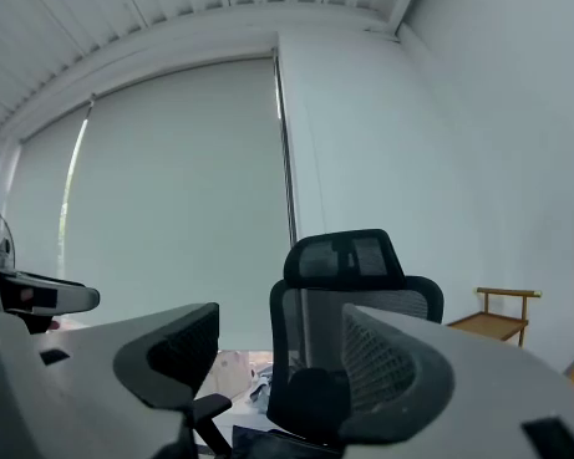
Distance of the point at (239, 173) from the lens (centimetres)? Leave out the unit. 100.5
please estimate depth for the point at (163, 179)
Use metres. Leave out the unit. 0.978
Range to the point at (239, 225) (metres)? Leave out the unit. 0.979
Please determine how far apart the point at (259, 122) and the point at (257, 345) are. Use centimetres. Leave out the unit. 125.2
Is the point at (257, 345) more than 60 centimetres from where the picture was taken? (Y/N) Y
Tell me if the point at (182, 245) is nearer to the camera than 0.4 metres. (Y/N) N
